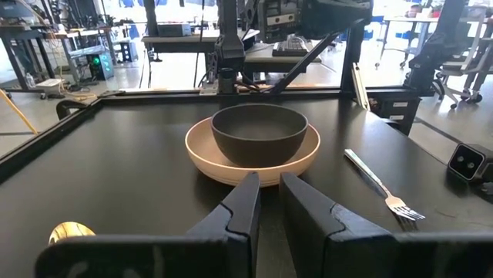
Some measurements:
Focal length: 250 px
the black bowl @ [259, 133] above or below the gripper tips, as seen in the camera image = above
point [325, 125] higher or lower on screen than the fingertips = higher
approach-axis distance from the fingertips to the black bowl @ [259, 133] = 33.7 cm
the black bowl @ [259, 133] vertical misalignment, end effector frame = 8.6 cm down
